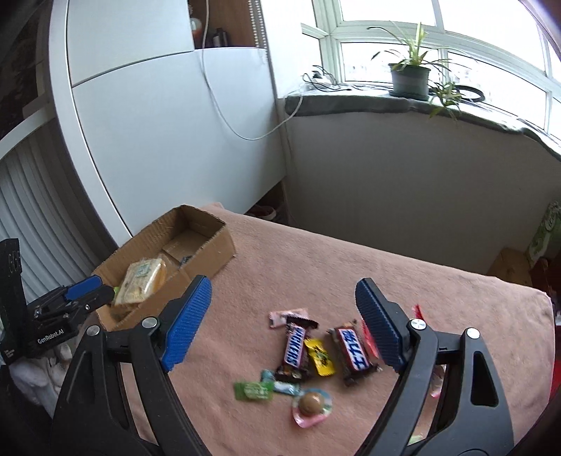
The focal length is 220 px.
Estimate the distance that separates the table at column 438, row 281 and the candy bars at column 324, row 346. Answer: Looks like 19.5 centimeters.
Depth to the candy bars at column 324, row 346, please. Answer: Around 22.1 centimeters.
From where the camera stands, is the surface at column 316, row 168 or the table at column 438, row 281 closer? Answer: Should be the table at column 438, row 281.
